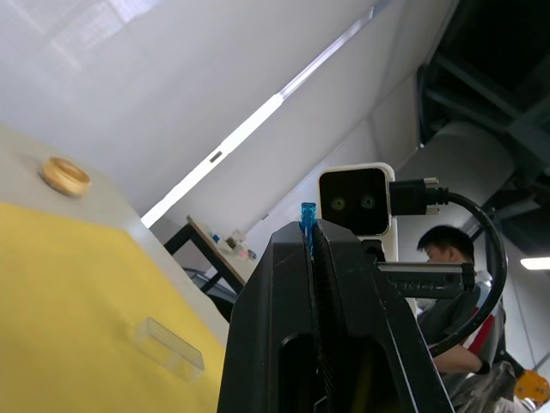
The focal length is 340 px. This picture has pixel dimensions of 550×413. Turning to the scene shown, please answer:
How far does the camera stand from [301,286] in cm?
6.5

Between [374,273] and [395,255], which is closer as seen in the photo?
[374,273]

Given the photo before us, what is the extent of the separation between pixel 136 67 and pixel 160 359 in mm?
756

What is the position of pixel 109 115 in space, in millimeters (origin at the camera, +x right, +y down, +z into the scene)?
(-436, -231, 892)

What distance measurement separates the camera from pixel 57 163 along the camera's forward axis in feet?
1.83

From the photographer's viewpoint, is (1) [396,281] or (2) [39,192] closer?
(1) [396,281]

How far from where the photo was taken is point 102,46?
772 mm

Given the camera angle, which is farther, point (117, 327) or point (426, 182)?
point (117, 327)

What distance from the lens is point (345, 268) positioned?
0.07 m

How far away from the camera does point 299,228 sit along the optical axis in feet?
0.29

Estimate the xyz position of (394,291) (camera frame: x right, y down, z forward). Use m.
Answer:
(0.024, 0.018, 0.067)

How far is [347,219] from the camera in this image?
20.7cm

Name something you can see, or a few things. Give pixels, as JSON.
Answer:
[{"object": "clear cover", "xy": [170, 347]}]

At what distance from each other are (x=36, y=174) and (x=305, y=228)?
1.900ft

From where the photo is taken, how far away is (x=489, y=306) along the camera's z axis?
0.16 meters

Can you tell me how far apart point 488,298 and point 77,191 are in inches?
24.17

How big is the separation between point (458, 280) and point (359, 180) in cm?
8.6

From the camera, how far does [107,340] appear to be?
324 millimetres
